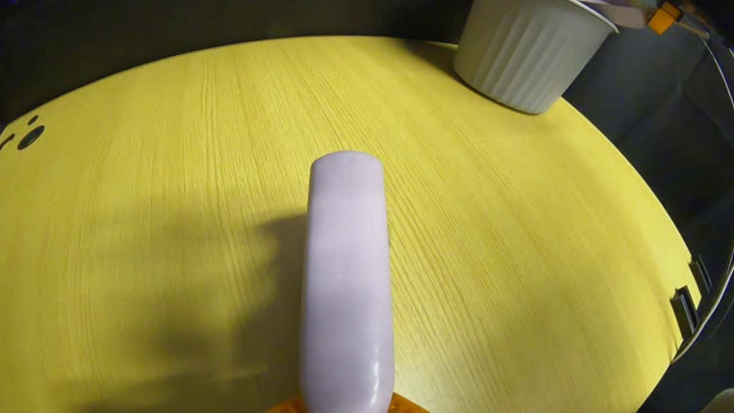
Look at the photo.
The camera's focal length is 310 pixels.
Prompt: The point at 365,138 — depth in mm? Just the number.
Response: 283

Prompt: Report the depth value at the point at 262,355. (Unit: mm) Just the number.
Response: 151

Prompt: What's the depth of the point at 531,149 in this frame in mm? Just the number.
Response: 347

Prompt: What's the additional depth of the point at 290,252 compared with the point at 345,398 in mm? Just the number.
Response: 113

